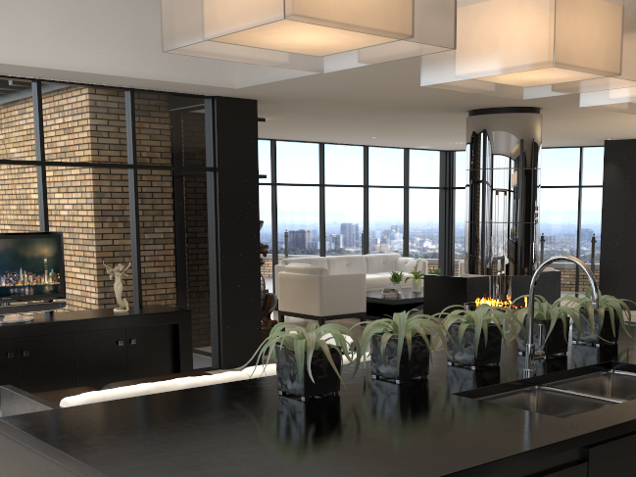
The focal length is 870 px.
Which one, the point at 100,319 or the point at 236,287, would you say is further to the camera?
the point at 236,287

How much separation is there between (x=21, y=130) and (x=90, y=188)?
76cm

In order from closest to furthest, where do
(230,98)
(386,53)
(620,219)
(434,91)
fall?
1. (386,53)
2. (434,91)
3. (230,98)
4. (620,219)

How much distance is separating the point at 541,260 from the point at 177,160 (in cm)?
907

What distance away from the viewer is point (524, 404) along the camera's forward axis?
285 centimetres

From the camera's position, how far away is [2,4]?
6.97 metres

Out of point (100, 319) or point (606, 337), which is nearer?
point (606, 337)

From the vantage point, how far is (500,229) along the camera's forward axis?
31.4 ft

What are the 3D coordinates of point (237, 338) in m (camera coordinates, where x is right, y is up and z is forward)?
(-0.83, -1.04, 8.96)

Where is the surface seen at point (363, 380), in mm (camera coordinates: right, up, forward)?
(150, -473, 2853)

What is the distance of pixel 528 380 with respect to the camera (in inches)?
113

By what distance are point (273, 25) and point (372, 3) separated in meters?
0.25

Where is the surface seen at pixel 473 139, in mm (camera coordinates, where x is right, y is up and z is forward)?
(1753, 1105, 9799)

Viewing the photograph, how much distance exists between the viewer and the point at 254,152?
9053 mm

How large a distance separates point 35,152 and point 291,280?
197 inches

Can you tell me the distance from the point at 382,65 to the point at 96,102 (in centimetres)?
280

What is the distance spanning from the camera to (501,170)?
9.56 metres

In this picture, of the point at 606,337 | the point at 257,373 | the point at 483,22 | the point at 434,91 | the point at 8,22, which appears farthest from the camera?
the point at 434,91

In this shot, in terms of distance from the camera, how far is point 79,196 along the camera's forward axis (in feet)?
26.4

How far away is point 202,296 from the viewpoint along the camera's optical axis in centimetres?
882

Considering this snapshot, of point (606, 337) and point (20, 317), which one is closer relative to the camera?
point (606, 337)

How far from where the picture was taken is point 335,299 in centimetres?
1182

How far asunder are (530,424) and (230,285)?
6.83m
